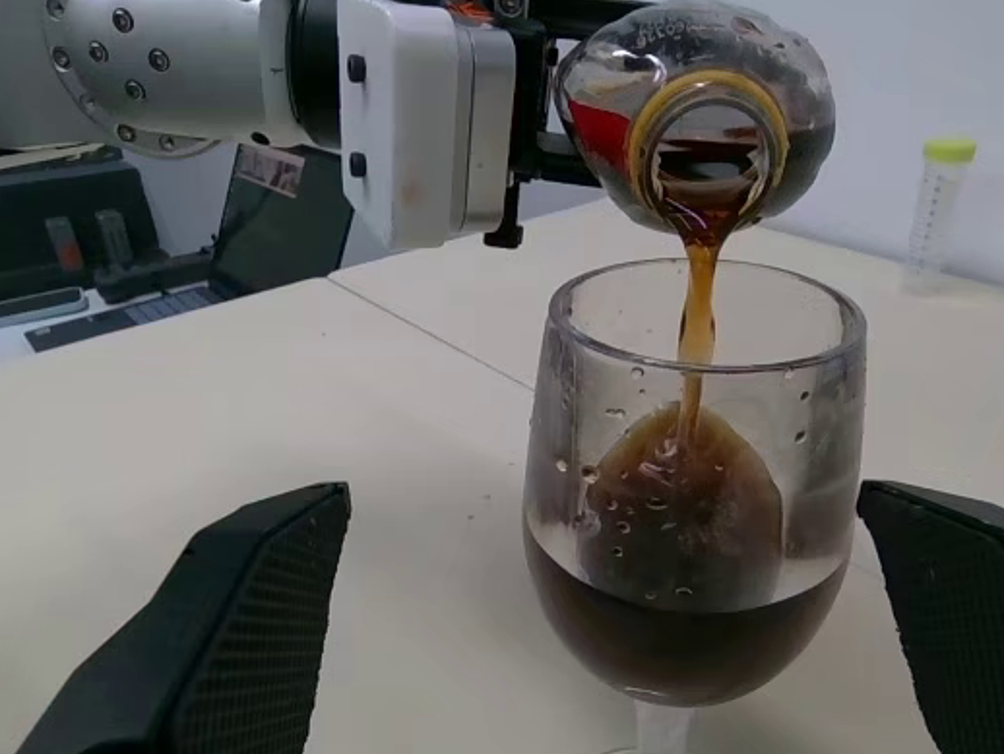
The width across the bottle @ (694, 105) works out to 5 centimeters.
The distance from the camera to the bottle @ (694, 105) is 14 centimeters.
